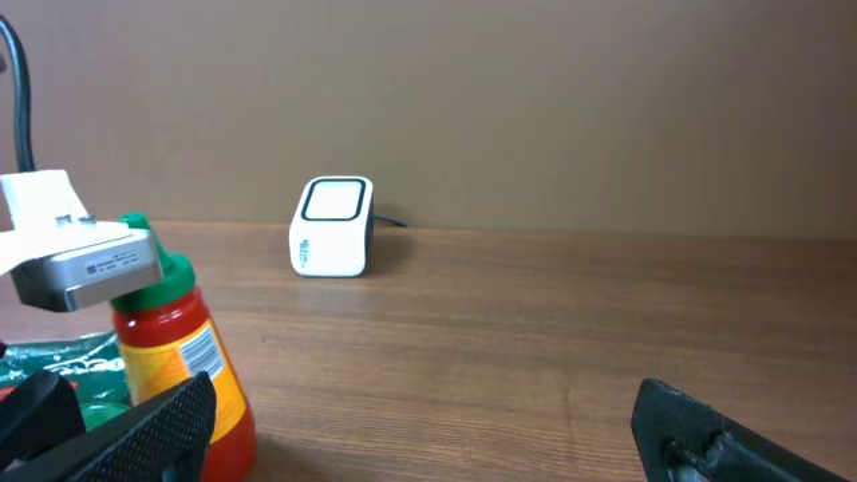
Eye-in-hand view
the round green lid at <170, 288> depth ... 22 cm
the round green lid at <170, 288> lateral displacement ... 13 cm left
